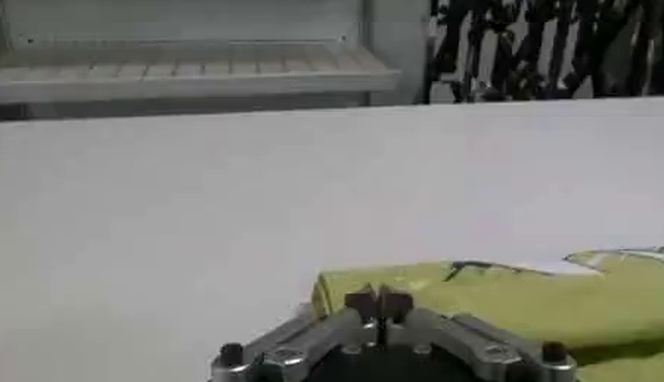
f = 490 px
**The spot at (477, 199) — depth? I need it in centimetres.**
38.3 centimetres

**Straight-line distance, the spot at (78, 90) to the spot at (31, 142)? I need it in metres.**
0.510 metres

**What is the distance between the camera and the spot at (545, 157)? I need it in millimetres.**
466 millimetres

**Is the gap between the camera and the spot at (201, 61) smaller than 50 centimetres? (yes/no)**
No

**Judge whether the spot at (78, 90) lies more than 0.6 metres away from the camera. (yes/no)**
Yes

